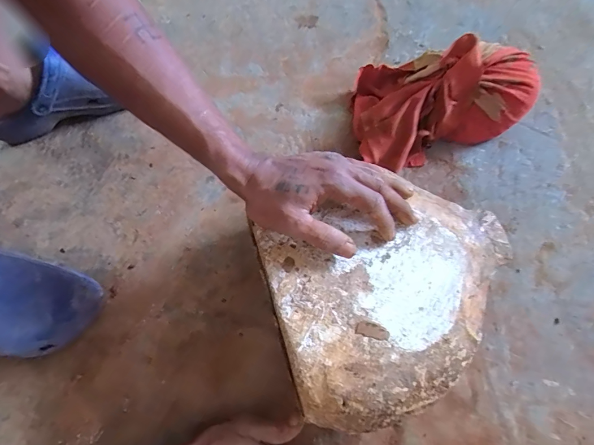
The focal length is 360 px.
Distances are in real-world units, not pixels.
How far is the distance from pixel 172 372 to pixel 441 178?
0.426m

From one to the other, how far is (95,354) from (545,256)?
1.854 ft

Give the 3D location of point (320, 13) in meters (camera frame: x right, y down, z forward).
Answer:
(0.042, -0.367, 0.625)

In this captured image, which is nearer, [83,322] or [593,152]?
[83,322]

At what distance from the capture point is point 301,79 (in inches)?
22.42

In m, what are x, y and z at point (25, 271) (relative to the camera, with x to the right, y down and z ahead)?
(-0.310, 0.056, 0.407)

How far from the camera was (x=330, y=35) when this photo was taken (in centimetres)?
61.9

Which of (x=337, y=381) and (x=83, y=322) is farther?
(x=83, y=322)

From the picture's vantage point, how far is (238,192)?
0.331 meters

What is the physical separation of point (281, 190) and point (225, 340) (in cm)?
21.8

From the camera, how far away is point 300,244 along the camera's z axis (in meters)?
0.336

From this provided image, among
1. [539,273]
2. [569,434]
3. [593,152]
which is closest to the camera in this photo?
[569,434]

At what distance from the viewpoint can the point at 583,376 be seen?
0.399 meters

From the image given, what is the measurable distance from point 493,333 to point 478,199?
6.82 inches

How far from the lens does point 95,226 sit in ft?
1.595

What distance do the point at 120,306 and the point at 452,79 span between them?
0.518 m

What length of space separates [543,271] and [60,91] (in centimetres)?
67.6

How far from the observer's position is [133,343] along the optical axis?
429mm

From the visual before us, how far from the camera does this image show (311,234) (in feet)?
1.009

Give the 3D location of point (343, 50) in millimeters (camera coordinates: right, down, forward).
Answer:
(78, -291, 602)

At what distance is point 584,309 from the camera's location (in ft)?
1.389

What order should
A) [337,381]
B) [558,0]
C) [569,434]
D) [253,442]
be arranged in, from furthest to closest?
[558,0], [569,434], [253,442], [337,381]

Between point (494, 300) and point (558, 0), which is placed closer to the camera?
point (494, 300)
